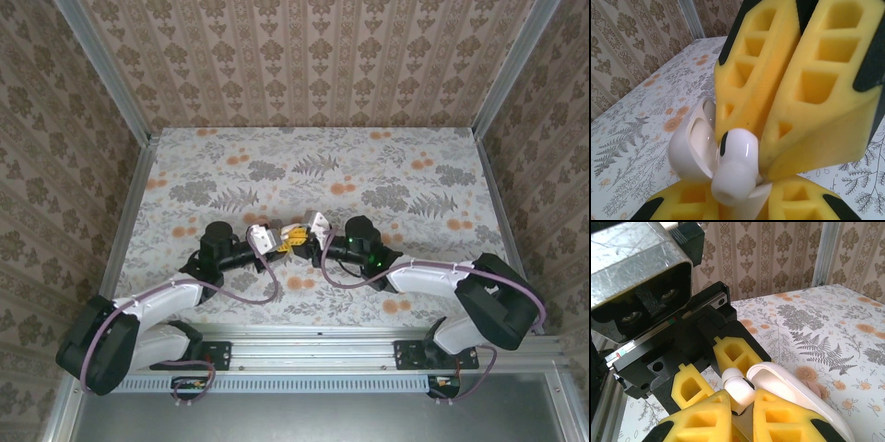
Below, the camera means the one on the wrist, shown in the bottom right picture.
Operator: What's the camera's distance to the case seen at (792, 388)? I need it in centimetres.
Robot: 8.6 centimetres
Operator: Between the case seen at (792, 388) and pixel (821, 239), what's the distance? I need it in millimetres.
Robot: 756 millimetres
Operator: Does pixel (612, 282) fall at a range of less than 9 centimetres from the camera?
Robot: Yes
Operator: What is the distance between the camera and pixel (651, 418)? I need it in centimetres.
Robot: 27.9 centimetres
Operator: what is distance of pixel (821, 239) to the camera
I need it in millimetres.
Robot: 674 millimetres
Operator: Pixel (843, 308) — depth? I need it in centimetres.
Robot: 53.5 centimetres
